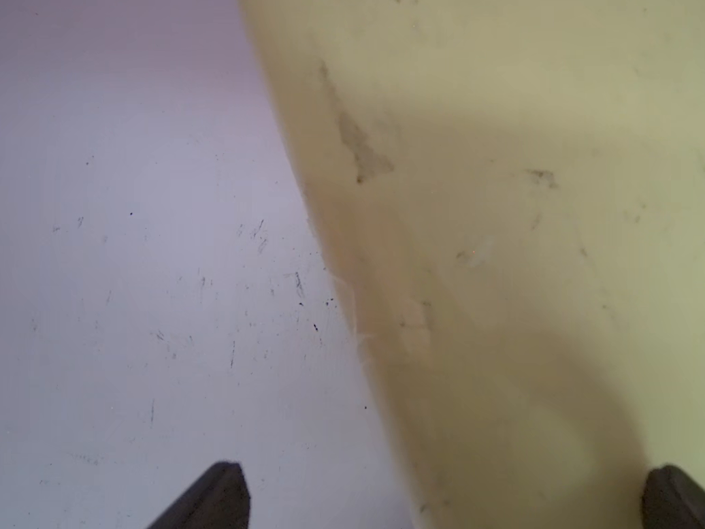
### Where along the depth axis is the surface at (554,146), counting from the camera? [centimetres]
9.8 cm

### So how far away from us is the surface at (48,213) in this picture? [centimetres]
33.5 cm

### What distance separates the surface at (567,73) from the camera? [centimetres]
10.1 cm

### Which is nearer to the camera, would you say: the surface at (389,40) or the surface at (363,446)?
the surface at (389,40)

### Camera-to-surface at (380,146) range? [centimetres]
9.8 cm

### The surface at (536,121) — depth? [centimetres]
9.9 cm

